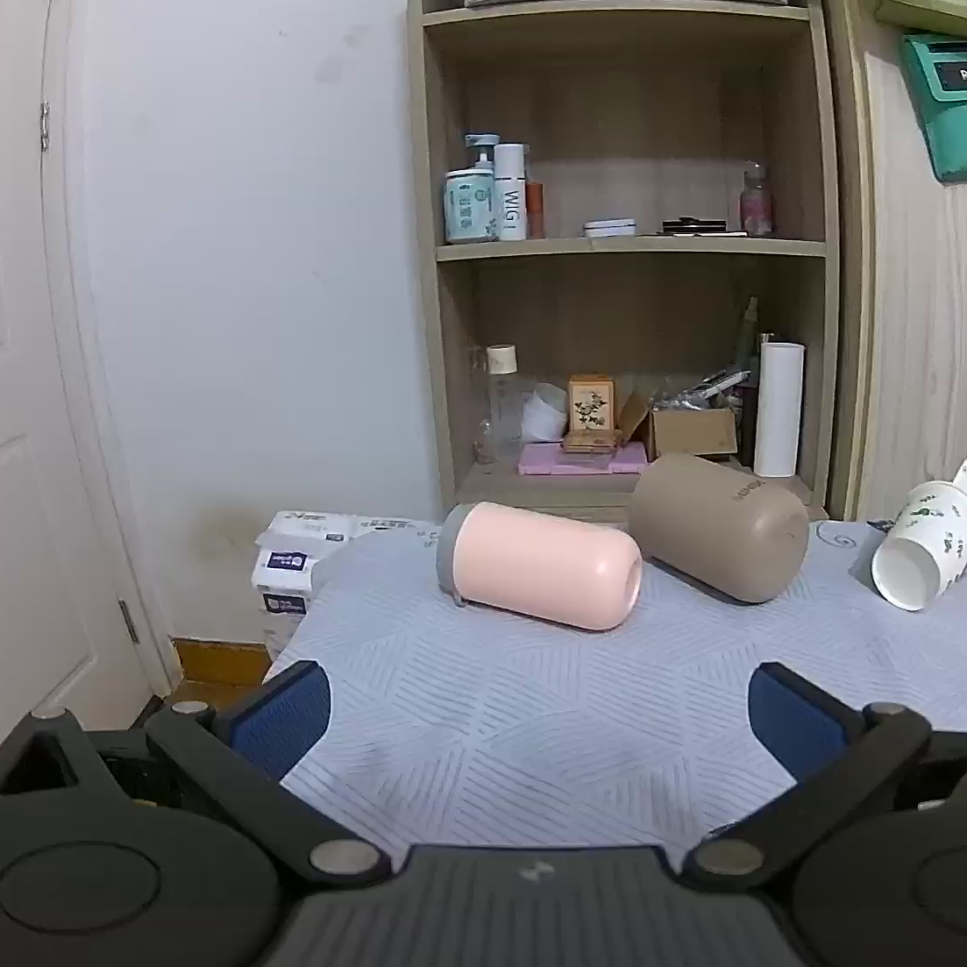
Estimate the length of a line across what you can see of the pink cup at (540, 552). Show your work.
Physical span ≈ 6.2 cm
Edge pixels: (528, 616), (548, 514)
Span in pixels = √((548 − 528)² + (616 − 514)²) = 104 px
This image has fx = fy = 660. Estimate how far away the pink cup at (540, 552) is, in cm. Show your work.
Depth = focal length × physical span ÷ span in pixels = 660 × 6.2 ÷ 104 = 39.3 cm
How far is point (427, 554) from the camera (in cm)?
48.7
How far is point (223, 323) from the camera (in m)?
1.134
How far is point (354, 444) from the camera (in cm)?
121.3
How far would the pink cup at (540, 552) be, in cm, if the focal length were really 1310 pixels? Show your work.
Depth = focal length × physical span ÷ span in pixels = 1310 × 6.2 ÷ 104 = 78.1 cm
